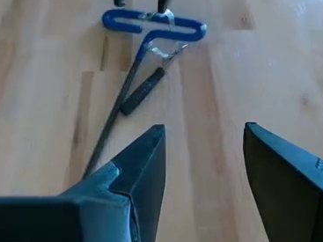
the blue-handled hex key @ x=148, y=42 left-right relation to gripper ... Left.
remaining stroke from the fingertips to the blue-handled hex key @ x=148, y=42 ... 18 cm.
